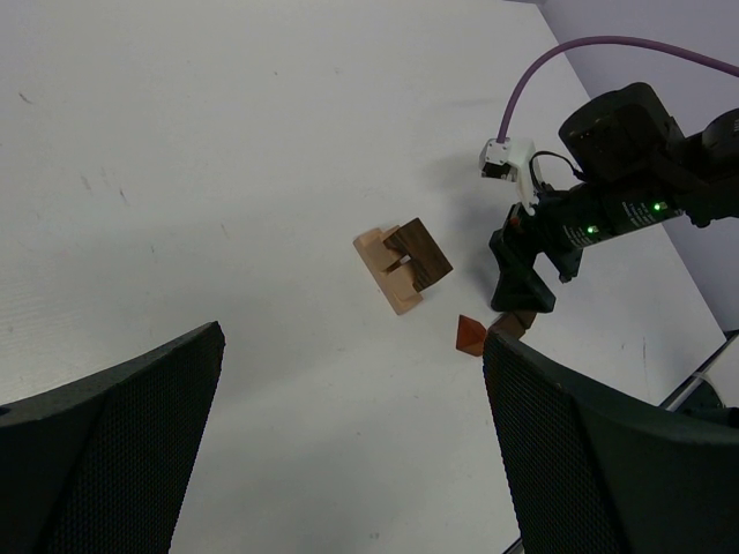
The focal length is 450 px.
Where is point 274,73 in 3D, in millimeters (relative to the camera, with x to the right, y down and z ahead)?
(-105, -231, 503)

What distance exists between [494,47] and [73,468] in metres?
0.81

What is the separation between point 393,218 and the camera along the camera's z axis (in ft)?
1.67

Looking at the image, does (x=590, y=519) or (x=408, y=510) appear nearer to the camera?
(x=590, y=519)

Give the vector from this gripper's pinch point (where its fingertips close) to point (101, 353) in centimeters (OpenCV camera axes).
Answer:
(-19.4, 3.8, 18.6)

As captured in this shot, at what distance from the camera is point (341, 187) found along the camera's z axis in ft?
1.61

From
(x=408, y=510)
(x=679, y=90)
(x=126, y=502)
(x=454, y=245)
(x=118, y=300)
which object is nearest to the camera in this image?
(x=126, y=502)

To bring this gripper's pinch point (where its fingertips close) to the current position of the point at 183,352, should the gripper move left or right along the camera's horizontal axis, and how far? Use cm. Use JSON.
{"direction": "left", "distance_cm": 4.3}

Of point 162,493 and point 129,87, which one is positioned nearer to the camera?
point 162,493

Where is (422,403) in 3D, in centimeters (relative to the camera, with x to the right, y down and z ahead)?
(5.3, 12.2, 44.6)

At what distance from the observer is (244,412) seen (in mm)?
368

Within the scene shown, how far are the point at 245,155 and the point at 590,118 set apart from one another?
314mm

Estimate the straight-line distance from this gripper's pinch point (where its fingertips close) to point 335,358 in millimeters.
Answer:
278

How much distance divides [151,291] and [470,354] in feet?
1.06

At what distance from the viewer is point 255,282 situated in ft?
1.35

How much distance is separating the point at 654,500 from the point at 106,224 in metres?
0.41

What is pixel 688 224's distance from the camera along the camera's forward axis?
0.79 m

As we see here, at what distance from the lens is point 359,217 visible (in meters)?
0.49

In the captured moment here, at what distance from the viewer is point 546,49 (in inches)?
32.23

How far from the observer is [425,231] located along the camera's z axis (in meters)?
0.42

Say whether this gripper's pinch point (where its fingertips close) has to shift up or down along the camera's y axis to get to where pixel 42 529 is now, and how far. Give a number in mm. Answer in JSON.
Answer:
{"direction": "down", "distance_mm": 21}

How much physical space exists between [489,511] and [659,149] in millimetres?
358

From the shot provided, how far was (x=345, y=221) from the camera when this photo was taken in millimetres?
478

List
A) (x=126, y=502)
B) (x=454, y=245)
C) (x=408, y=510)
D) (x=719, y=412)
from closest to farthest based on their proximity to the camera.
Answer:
(x=126, y=502)
(x=408, y=510)
(x=454, y=245)
(x=719, y=412)

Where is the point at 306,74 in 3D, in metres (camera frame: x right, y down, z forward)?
(-0.071, -0.239, 0.524)

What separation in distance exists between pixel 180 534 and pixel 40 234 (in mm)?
249

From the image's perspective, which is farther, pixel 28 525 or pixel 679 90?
pixel 679 90
